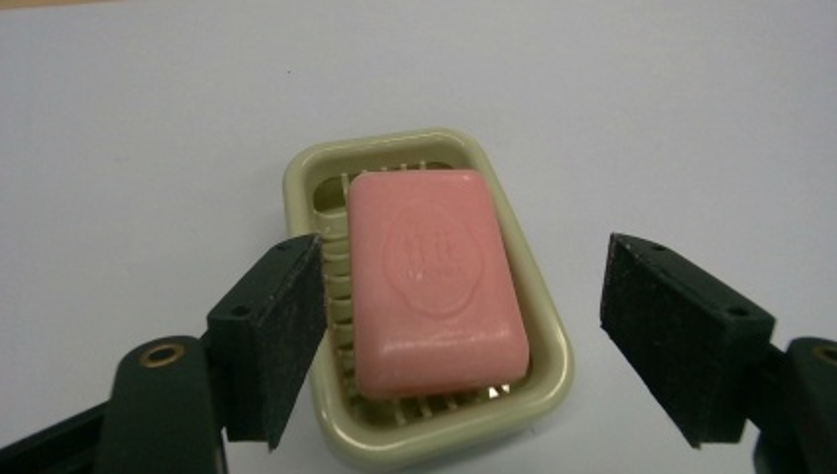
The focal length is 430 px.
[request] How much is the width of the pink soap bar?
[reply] Looks like 5.2 centimetres.
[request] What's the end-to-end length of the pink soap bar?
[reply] close to 7.6 centimetres
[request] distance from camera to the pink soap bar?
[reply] Maybe 12.8 centimetres.
